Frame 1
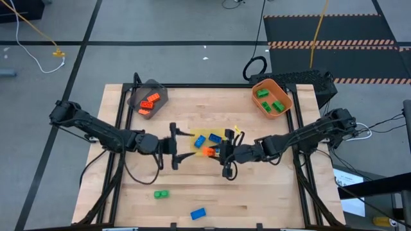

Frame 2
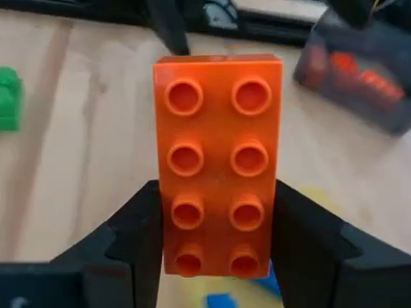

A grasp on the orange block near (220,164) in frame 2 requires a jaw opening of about 31 millimeters.
